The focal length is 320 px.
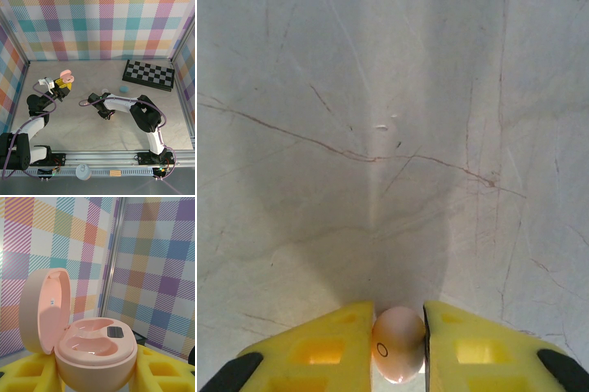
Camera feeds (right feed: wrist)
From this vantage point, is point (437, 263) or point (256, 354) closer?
point (256, 354)

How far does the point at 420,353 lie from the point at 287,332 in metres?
0.040

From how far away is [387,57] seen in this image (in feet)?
0.234

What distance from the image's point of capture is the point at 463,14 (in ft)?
0.240

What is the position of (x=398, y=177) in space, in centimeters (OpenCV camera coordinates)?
(0.1, -0.5, 8.2)

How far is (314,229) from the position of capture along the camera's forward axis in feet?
0.261

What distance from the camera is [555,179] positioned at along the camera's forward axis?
0.328 feet

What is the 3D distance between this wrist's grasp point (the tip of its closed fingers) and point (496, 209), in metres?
0.043

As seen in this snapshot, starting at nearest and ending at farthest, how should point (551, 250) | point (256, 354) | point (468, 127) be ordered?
point (256, 354) → point (468, 127) → point (551, 250)

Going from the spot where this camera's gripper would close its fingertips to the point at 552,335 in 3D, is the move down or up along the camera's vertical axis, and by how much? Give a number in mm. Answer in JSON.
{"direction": "down", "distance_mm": 21}

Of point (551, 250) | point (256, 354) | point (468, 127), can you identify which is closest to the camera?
point (256, 354)

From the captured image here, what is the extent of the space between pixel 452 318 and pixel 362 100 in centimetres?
5.6

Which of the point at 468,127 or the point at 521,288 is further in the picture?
the point at 521,288

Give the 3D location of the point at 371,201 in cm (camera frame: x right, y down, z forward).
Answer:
(-0.5, 0.1, 8.2)

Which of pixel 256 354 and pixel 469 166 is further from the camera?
pixel 469 166

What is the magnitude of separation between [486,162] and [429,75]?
29 millimetres

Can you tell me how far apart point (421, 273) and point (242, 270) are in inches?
1.91

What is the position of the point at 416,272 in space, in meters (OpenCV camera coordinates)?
(0.007, 0.023, 0.095)

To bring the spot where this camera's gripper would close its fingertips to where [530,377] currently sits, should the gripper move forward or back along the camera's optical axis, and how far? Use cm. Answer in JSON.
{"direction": "back", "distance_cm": 3.7}

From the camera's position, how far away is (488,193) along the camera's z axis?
0.093 meters

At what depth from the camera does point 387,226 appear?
86 millimetres

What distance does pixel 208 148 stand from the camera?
6.6 centimetres

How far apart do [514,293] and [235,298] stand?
89mm

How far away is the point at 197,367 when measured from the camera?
8.2cm

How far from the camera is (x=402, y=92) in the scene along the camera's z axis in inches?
2.95

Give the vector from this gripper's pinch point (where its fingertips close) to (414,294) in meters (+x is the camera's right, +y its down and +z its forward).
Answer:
(0.005, -0.006, 0.004)

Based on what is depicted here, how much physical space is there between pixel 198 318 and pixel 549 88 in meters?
0.109
